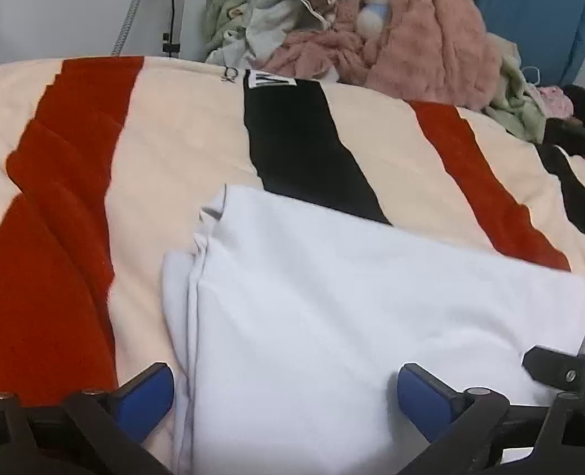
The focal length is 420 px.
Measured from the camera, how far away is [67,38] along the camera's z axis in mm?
1266

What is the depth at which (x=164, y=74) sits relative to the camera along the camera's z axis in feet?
1.28

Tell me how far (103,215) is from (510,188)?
0.40 meters

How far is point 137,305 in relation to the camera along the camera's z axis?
177 mm

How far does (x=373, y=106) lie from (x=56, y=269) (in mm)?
380

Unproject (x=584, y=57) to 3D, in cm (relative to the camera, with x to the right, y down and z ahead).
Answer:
(145.9, -93.9, 155.6)

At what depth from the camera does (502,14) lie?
1.42 meters

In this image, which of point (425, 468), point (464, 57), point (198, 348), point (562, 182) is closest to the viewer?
point (425, 468)

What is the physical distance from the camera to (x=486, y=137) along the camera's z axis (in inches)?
19.28

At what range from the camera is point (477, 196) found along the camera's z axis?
1.226 ft

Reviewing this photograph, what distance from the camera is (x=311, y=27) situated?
0.99 meters

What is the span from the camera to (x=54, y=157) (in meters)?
0.25

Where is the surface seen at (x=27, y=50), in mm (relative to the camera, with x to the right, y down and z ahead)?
(-1015, -749, 1249)

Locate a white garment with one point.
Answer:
[339,304]

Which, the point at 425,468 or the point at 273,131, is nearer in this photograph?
the point at 425,468

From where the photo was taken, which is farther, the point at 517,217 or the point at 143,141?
the point at 517,217

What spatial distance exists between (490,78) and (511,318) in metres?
1.10

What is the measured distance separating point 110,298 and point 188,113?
0.23m
